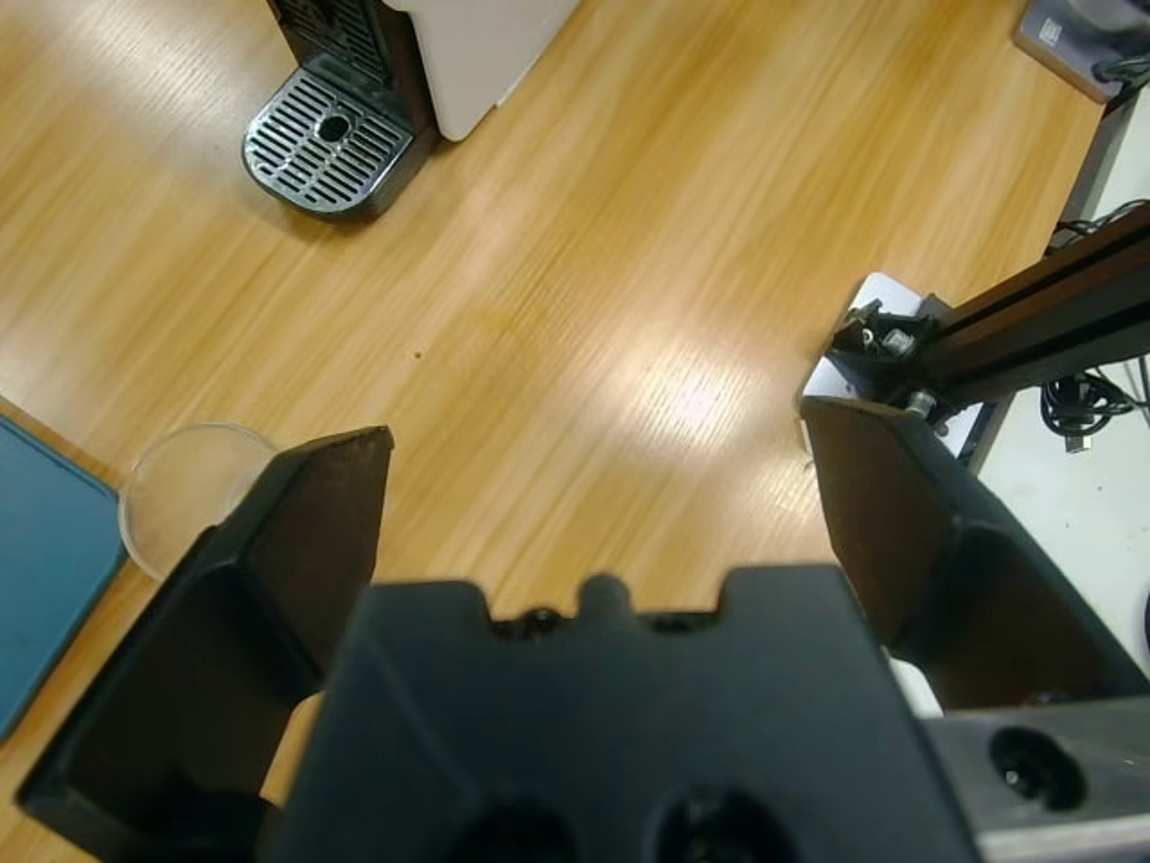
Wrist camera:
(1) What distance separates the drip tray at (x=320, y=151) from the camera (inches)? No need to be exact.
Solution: 12 inches
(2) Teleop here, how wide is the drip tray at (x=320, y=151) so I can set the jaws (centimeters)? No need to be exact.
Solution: 9 centimeters
